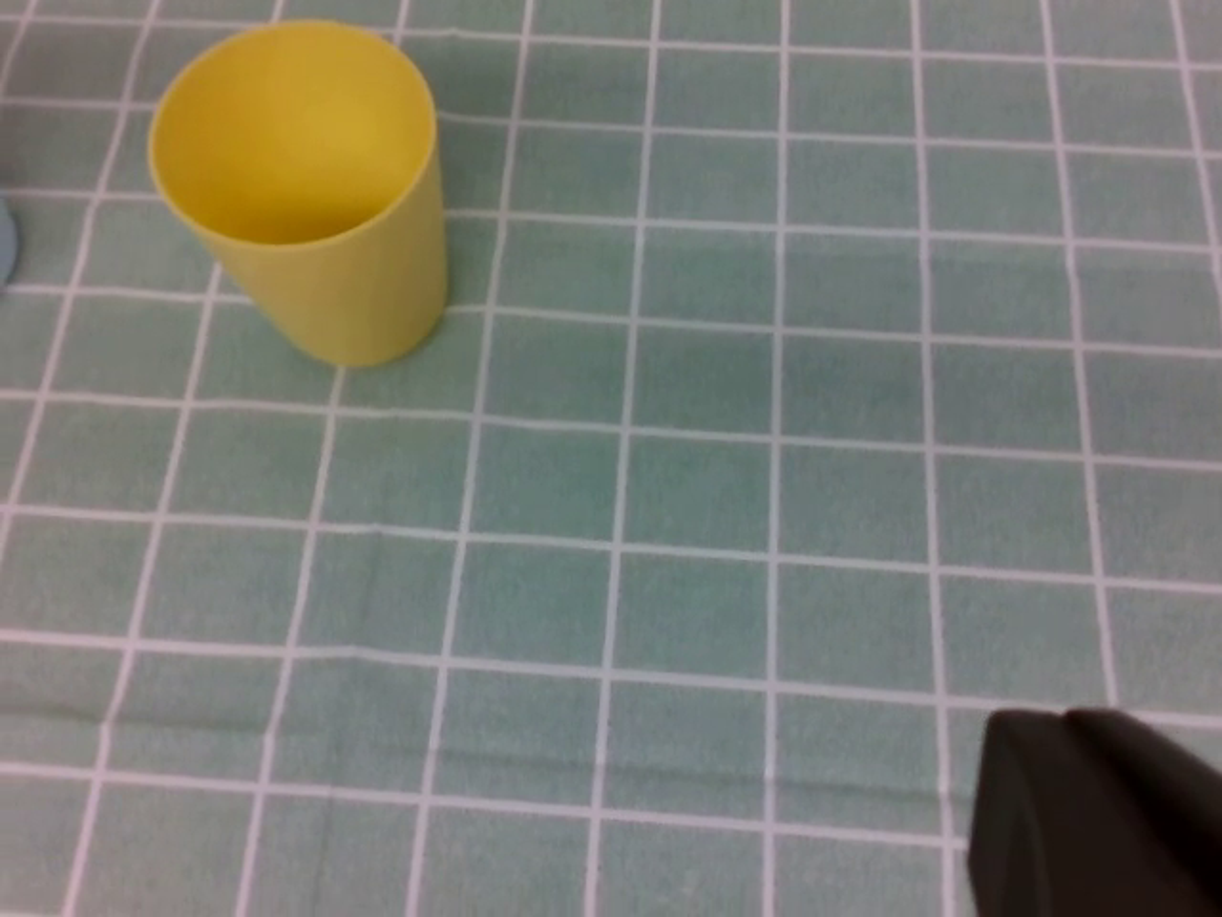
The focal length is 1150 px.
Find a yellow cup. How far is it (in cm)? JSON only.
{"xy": [308, 182], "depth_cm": 38.1}
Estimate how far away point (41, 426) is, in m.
0.38
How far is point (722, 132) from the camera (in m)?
0.42
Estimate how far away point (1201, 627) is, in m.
0.35
